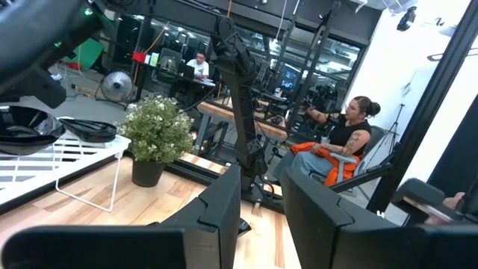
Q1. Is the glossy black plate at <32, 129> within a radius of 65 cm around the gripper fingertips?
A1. Yep

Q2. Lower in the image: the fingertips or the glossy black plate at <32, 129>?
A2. The fingertips

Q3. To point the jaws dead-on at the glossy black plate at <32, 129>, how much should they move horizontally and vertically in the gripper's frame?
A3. Left: 28.9 cm and down: 4.4 cm

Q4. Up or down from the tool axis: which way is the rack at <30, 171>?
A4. Down

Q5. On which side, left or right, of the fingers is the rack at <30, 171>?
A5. left

